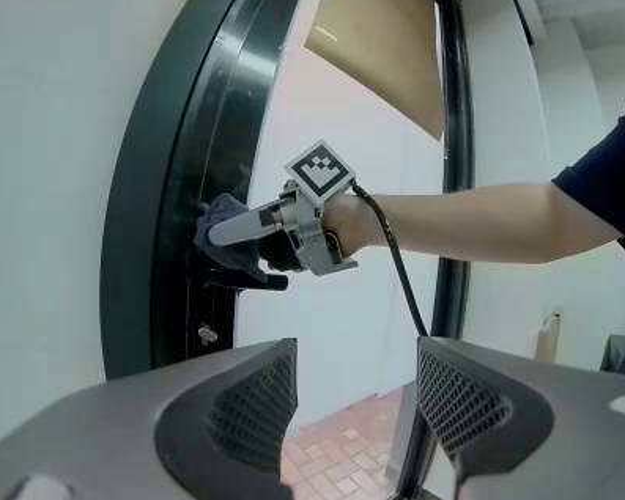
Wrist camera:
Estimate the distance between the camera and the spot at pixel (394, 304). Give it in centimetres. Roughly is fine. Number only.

61

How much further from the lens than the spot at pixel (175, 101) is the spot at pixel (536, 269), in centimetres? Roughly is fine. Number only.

31

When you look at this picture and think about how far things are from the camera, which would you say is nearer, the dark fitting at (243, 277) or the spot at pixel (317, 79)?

dark fitting at (243, 277)

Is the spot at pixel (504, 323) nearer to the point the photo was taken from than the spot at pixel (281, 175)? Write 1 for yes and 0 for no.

0

